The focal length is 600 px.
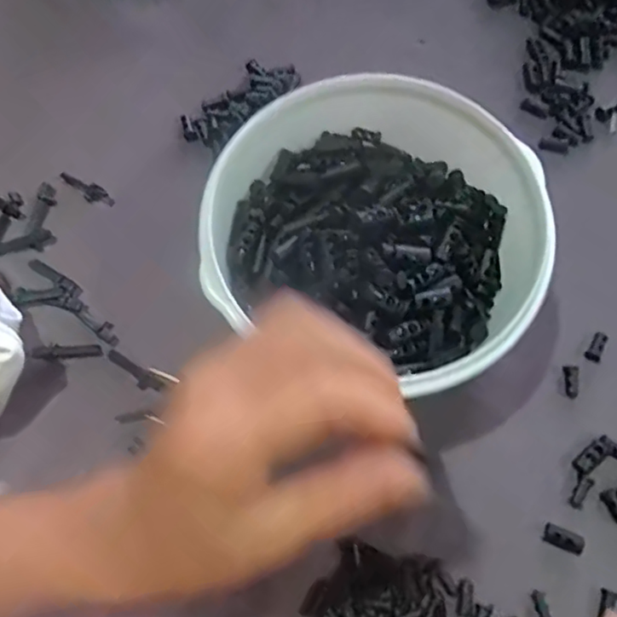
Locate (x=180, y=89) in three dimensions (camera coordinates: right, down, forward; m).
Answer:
(-0.084, -0.142, 0.388)

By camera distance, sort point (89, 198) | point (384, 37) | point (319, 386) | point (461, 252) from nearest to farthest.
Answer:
point (319, 386) → point (461, 252) → point (89, 198) → point (384, 37)

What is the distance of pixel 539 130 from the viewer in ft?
1.223

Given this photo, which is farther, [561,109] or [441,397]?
[561,109]

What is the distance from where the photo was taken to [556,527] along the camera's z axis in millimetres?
301

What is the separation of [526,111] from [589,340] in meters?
0.153

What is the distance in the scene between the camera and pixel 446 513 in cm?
31.0

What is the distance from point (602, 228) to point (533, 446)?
0.456 ft

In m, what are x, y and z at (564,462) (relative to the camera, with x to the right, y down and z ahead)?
(0.135, 0.081, 0.314)

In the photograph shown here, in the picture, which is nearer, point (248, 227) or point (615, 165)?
point (248, 227)

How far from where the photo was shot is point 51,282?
1.155ft

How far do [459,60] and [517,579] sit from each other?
12.55 inches

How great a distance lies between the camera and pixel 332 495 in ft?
0.637

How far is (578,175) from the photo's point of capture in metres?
0.366

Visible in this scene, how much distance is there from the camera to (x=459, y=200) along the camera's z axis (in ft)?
1.013

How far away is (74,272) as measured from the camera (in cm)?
35.5

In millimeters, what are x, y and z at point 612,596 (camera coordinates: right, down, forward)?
(148, 140, 291)

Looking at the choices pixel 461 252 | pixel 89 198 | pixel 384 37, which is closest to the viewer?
pixel 461 252

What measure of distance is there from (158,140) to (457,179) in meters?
0.187

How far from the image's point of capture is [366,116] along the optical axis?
329mm

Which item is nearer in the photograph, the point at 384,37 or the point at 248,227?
the point at 248,227

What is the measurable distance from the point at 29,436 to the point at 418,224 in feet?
0.778
